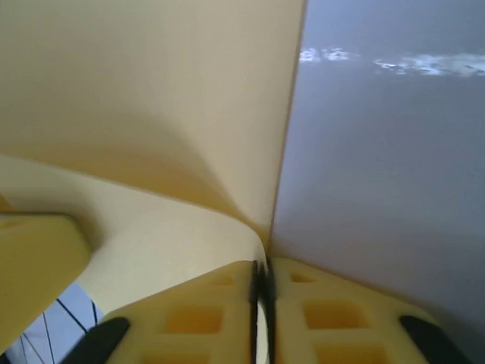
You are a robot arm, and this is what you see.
What distance is the creased thin yellow paper sheet at (138, 70) from the robot's fingertips?
Options: 14cm | 6cm
6cm
